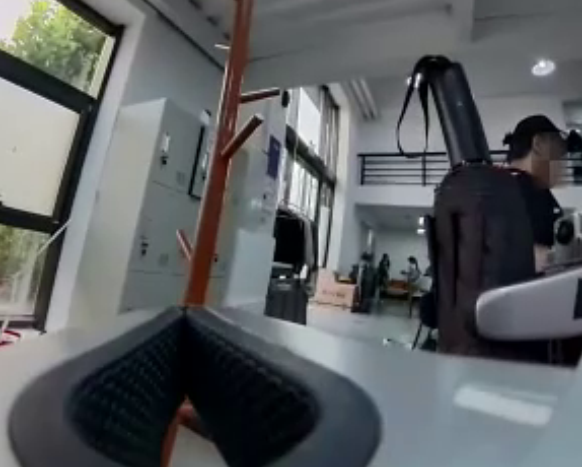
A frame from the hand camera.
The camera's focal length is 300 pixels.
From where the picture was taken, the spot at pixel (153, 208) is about 140 centimeters away.
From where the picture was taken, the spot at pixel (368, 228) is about 708 centimeters away.
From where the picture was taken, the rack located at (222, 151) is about 44 centimeters away.
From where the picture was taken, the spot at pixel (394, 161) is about 668 centimeters away.
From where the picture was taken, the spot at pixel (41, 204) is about 145 centimeters away.
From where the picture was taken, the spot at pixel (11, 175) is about 123 centimeters away.
